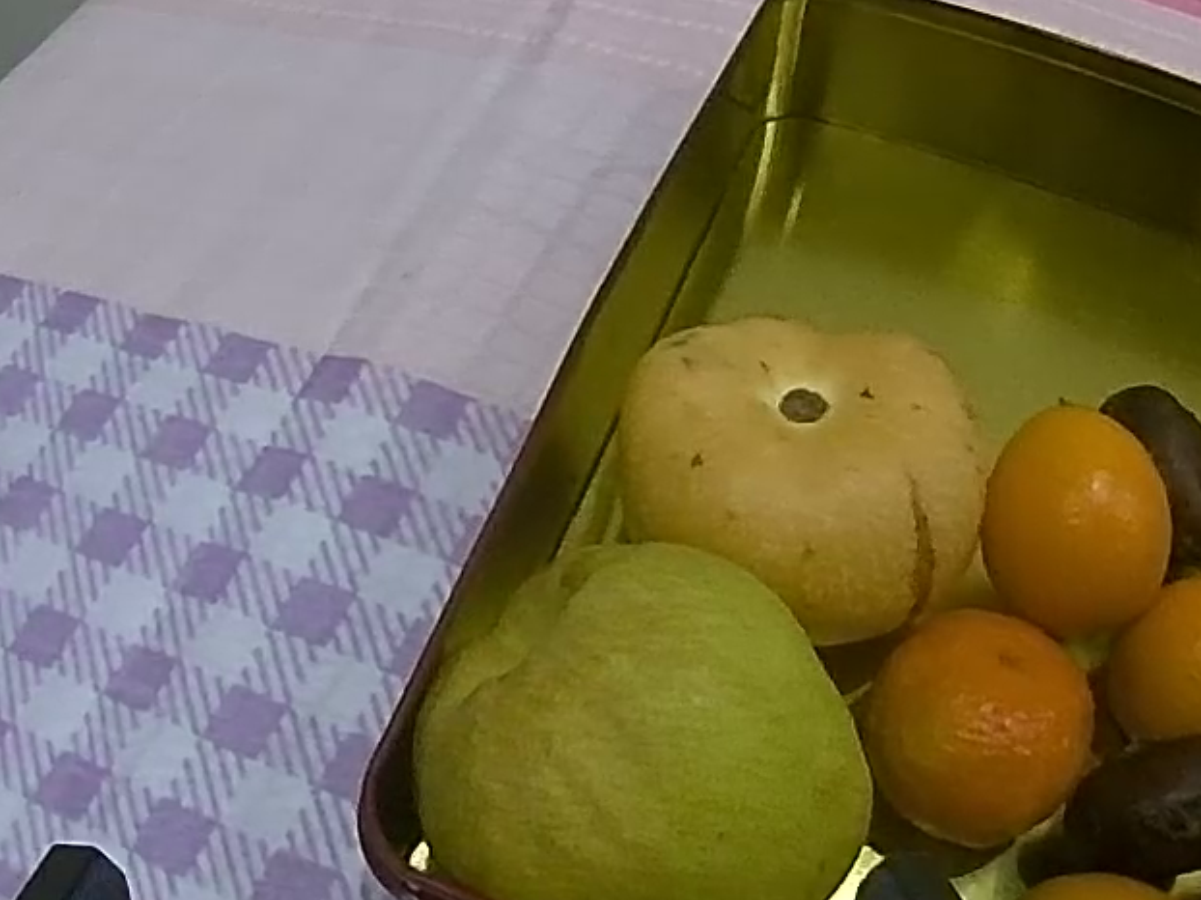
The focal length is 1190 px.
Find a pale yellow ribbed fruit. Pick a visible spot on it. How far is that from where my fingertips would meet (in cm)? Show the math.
Where the fingertips would meet: at (482, 856), depth: about 13.1 cm
Pale yellow ribbed fruit: at (802, 479), depth: about 18.3 cm
Forward = object depth - fingertip depth = 18.3 - 13.1 = 5.2 cm
Right of the fingertips: about 5.0 cm
Down from the fingertips: about -4.5 cm
Distance = sqrt(forward^2 + right^2 + down^2) = sqrt(5.2^2 + 5.0^2 + (-4.5)^2) = 8.5 cm
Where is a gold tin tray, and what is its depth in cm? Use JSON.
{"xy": [1062, 93], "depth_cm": 25.3}
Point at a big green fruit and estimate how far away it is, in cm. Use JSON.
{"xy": [638, 759], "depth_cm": 14.6}
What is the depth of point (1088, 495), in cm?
18.4
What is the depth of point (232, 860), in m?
0.208
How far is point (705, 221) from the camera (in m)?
0.264
